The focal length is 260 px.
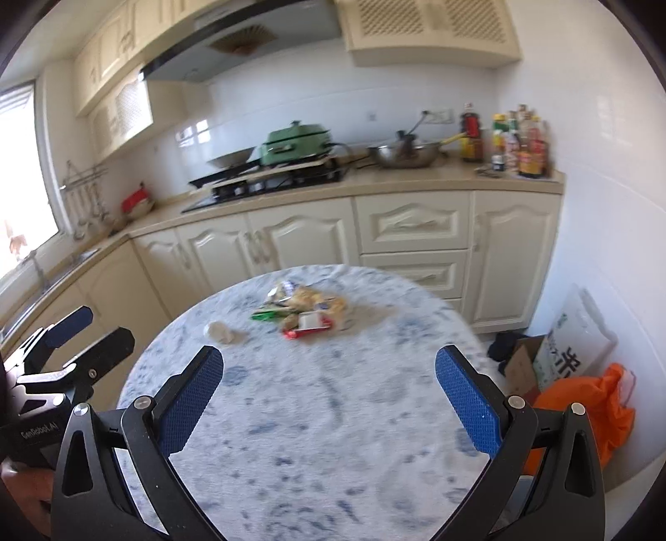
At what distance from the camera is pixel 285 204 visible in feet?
2.823

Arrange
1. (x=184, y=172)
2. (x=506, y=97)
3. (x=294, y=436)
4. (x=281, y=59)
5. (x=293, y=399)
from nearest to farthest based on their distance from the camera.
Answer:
(x=294, y=436)
(x=293, y=399)
(x=506, y=97)
(x=281, y=59)
(x=184, y=172)

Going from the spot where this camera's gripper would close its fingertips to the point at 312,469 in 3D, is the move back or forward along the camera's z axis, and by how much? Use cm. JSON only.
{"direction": "forward", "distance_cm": 7.0}

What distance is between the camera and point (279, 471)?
7.91 inches

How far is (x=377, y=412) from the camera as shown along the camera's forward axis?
24.6cm

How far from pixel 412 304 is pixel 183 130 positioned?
5.513 feet

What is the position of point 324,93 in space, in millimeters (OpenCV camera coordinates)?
(-9, -917, 1075)

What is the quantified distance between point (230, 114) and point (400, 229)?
1.168 m

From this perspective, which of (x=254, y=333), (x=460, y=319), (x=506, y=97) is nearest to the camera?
(x=460, y=319)

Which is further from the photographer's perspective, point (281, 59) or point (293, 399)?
point (281, 59)

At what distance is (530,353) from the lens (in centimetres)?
72.0

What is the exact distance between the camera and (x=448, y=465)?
0.173 meters

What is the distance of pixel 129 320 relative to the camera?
106.5cm

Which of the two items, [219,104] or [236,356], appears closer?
[236,356]

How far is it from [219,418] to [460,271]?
898mm

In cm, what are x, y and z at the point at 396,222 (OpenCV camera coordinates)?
(23.3, -17.1, 82.3)

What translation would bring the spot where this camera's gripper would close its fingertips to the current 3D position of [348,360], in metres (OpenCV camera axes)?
(0.027, 0.076, 0.190)

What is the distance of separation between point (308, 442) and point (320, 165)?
3.419 feet

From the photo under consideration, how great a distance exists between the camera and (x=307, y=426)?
24.6 centimetres

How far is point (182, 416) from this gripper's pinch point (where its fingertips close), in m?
0.080

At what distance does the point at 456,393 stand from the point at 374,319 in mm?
295

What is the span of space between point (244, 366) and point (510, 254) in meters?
0.948

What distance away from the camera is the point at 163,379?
32.7 centimetres

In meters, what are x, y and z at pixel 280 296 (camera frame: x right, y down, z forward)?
(-0.075, 0.038, 0.412)

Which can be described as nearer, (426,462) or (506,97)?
(426,462)

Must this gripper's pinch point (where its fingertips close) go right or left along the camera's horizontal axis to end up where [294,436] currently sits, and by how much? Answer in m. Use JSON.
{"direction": "left", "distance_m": 0.036}

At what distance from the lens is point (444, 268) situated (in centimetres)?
88.0
